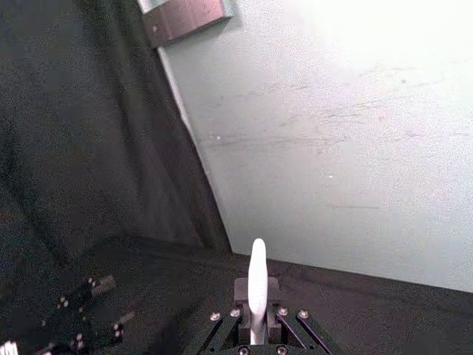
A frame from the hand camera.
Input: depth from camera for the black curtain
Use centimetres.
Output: Its depth is about 81.7 centimeters.
